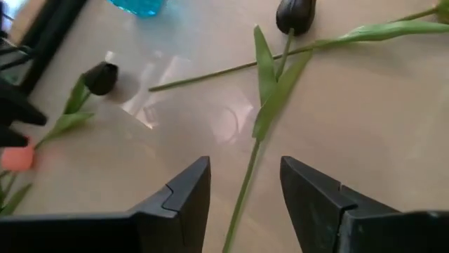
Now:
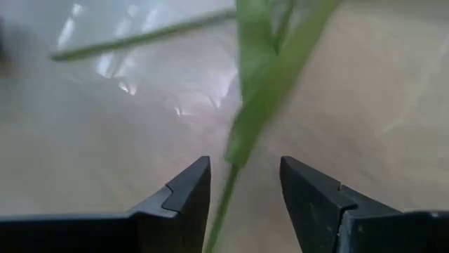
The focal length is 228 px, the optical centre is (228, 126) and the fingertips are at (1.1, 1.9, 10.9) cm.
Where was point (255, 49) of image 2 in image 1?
[266, 81]
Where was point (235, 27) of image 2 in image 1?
[257, 70]
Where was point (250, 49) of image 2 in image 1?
[266, 82]
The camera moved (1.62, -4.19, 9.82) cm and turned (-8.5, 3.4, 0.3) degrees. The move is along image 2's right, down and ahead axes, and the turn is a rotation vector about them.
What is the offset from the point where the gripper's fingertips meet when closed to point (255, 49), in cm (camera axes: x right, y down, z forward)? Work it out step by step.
Same point in image 1: (266, 81)
Lens distortion: small
With the camera's turn undone = (266, 81) rotated by (8.5, -3.4, -0.3) degrees = (253, 45)
Shift in y = 45 - 49 = -4 px, too small to triangulate
Estimated depth: about 12.1 cm
Right of the camera = (x - centre x) * depth / focal length = (255 - 228) * 12.1 / 228 = 1.4 cm
Down from the camera = (y - centre y) * depth / focal length = (49 - 126) * 12.1 / 228 = -4.1 cm
Offset = (right, down, depth) - fingertips = (1.4, -4.1, 12.1) - (1.1, 1.9, 10.9) = (0.3, -6.0, 1.2) cm
If I closed now, would that point be between the fingertips? no
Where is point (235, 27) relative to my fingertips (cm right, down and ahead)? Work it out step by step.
Same point in image 1: (257, 70)
Lens distortion: small
With the camera's turn undone = (257, 70) rotated by (8.5, -3.4, -0.3) degrees = (244, 33)
Shift in x = 244 - 235 = 9 px, too small to triangulate
Estimated depth: about 12.7 cm
Right of the camera = (x - centre x) * depth / focal length = (235 - 228) * 12.7 / 228 = 0.4 cm
Down from the camera = (y - centre y) * depth / focal length = (27 - 126) * 12.7 / 228 = -5.5 cm
Offset = (right, down, depth) - fingertips = (0.4, -5.5, 12.7) - (1.1, 1.9, 10.9) = (-0.7, -7.4, 1.8) cm
If I closed now, would that point be between the fingertips? no
